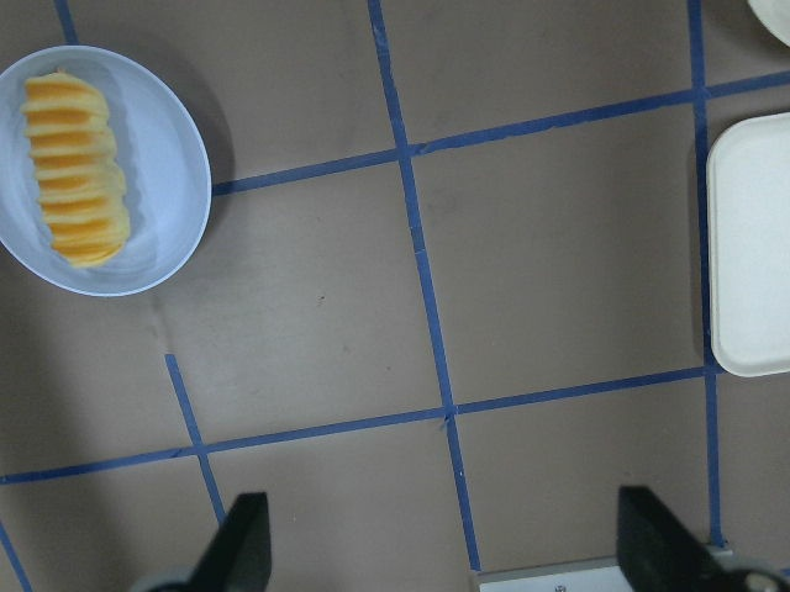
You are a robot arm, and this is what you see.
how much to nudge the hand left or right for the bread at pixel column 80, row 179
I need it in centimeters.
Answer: About 26 centimeters left.
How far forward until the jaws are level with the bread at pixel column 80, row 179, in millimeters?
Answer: Approx. 297 millimeters.
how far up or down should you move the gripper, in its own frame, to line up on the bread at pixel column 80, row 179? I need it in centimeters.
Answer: Go 12 centimeters up.
